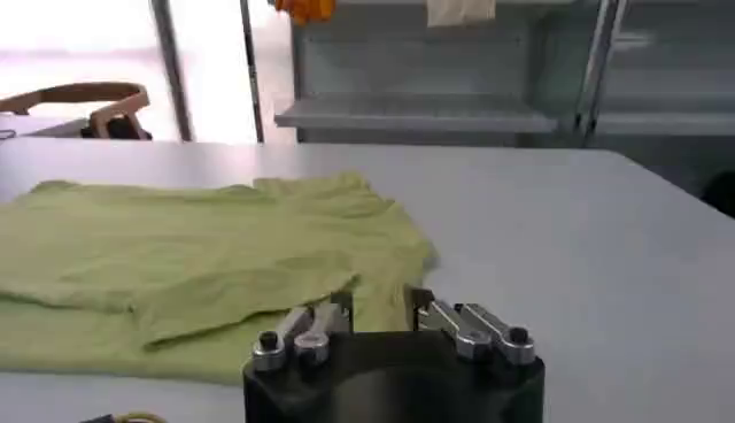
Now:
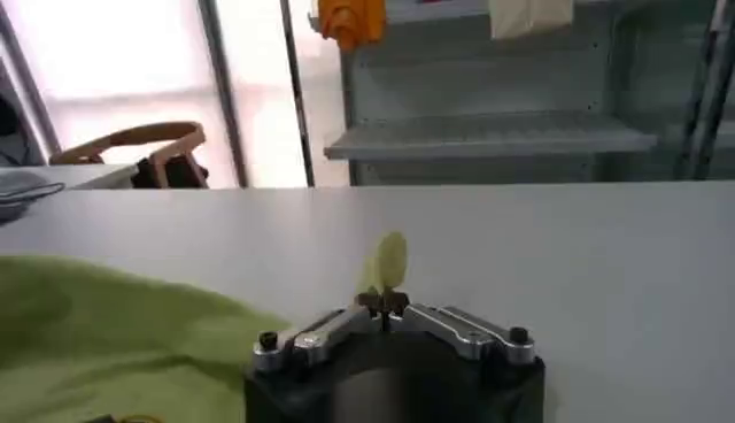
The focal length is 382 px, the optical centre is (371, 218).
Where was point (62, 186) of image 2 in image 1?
[13, 133]
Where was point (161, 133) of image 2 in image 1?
[101, 93]
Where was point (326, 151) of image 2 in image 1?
[276, 118]
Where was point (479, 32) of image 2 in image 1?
[418, 19]
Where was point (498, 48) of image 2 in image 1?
[436, 35]
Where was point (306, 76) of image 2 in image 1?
[256, 45]
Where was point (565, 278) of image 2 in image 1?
[455, 203]
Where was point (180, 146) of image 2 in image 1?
[123, 107]
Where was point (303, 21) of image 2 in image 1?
out of view
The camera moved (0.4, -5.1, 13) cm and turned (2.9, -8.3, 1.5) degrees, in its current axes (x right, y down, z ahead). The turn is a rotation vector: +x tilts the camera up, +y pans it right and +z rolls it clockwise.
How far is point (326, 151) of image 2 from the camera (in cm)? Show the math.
In image 1: (276, 118)
Lens distortion: small
Without the rotation = (276, 118) rotated by (-2.9, 8.3, -1.5) degrees = (332, 142)
Parallax in y = 142 - 151 = -9 px, too small to triangulate
Depth ~ 117.9 cm
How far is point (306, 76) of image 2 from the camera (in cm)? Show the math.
In image 1: (256, 45)
Lens distortion: small
Without the rotation = (256, 45) rotated by (-2.9, 8.3, -1.5) degrees = (312, 75)
Parallax in x = 312 - 306 = 6 px, too small to triangulate
Depth ~ 168.3 cm
